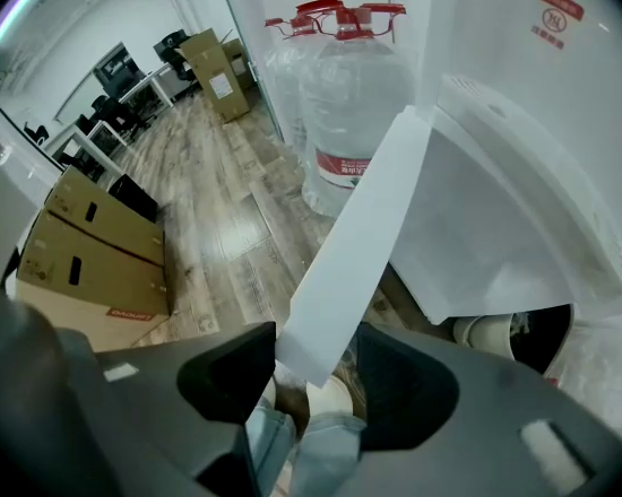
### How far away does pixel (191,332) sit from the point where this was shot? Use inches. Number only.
20.2

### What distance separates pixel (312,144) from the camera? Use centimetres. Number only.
37.7

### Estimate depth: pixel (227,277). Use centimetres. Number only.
56.7

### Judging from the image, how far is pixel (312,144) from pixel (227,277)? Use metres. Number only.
0.503

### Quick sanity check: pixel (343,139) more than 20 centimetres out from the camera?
Yes

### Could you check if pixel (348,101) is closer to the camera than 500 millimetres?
Yes

